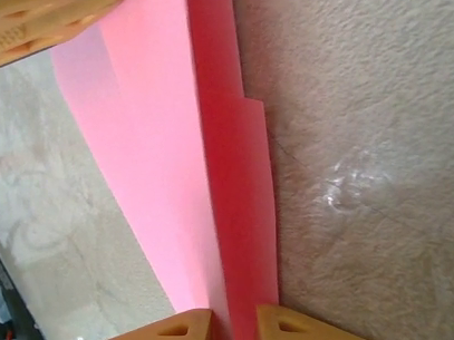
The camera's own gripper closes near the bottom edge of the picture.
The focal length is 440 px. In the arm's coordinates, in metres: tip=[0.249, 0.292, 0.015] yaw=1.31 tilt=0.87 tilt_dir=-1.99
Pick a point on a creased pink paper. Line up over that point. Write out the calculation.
Creased pink paper: at (168, 125)
Going straight down, the gripper lands at: (235, 326)
Error right in the image ≈ -0.020 m
Error up in the image ≈ 0.040 m
Image right, in the arm's axes = (cos(yaw), sin(yaw)) = (cos(1.31), sin(1.31)) = (0.258, 0.966)
Image up, in the arm's axes = (-sin(yaw), cos(yaw)) = (-0.966, 0.258)
Move = error right × image right + error up × image up = -0.020 × (0.258, 0.966) + 0.040 × (-0.966, 0.258) = (-0.044, -0.009) m
Target = tip + move = (0.249, 0.292) + (-0.044, -0.009) = (0.205, 0.283) m
Length of the move = √((-0.044)² + (-0.009)²) = 0.045 m
Already lined up (within 0.02 m)? 0.045 ≥ 0.02, so no
